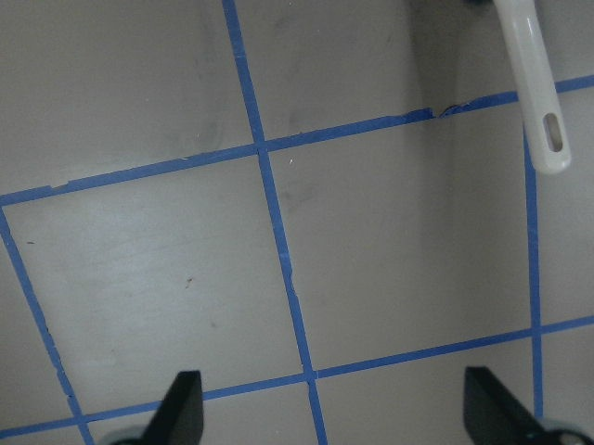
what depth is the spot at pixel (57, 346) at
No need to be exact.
17 inches or so.
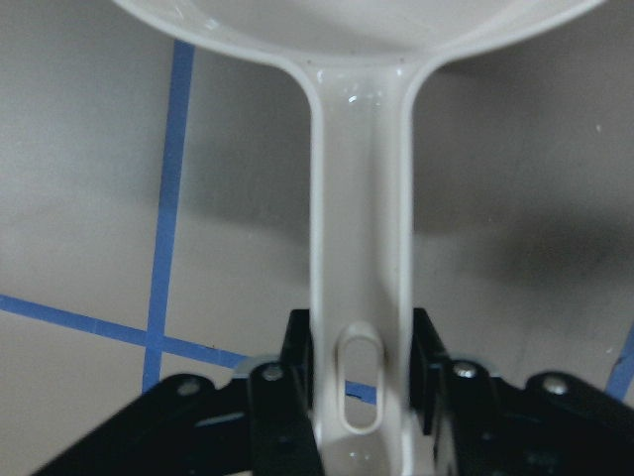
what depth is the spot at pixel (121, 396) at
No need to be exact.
10 inches or so.
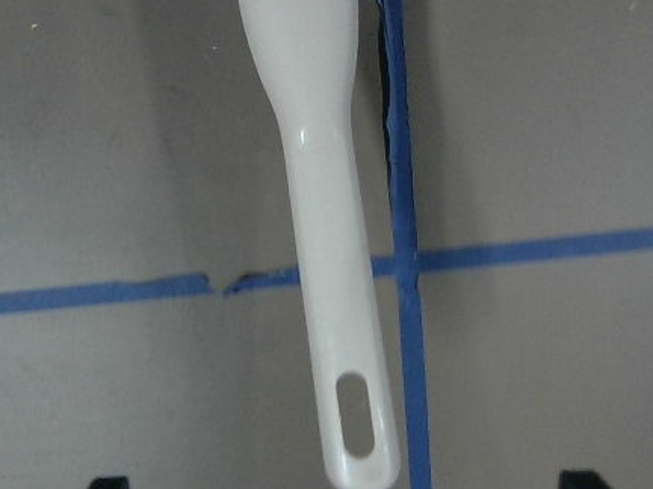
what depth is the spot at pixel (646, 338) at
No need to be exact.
12 inches or so.
